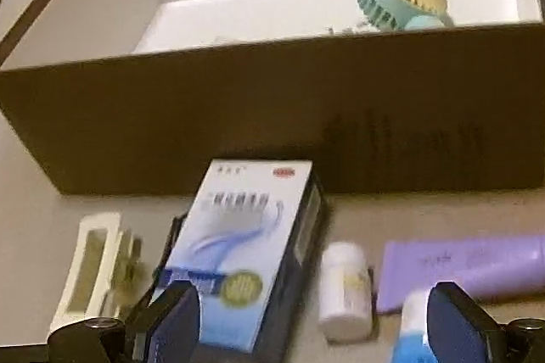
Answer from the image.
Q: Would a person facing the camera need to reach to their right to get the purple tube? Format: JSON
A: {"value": "no"}
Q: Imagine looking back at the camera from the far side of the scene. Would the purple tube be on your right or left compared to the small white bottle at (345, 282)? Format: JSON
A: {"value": "left"}
